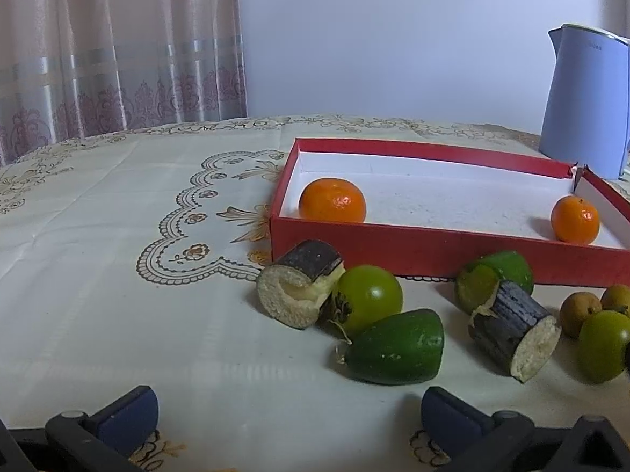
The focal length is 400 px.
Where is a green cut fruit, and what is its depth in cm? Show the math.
Position in the image: (402, 347)
Endpoints: (343, 360), (444, 340)
Span in pixels = sqrt((444 - 343)^2 + (360 - 340)^2) = 103 px
Physical span ≈ 4.0 cm
Depth = focal length * physical span / span in pixels = 400 * 4.0 / 103 = 15.5 cm
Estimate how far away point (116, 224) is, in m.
0.293
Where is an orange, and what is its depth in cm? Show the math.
Position in the image: (330, 199)
Endpoints: (300, 198), (365, 200)
Span in pixels = sqrt((365 - 300)^2 + (200 - 198)^2) = 65 px
Physical span ≈ 4.2 cm
Depth = focal length * physical span / span in pixels = 400 * 4.2 / 65 = 25.8 cm
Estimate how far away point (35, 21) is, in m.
0.549
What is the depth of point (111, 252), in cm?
25.8
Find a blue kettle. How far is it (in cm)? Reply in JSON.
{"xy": [586, 129], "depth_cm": 42.0}
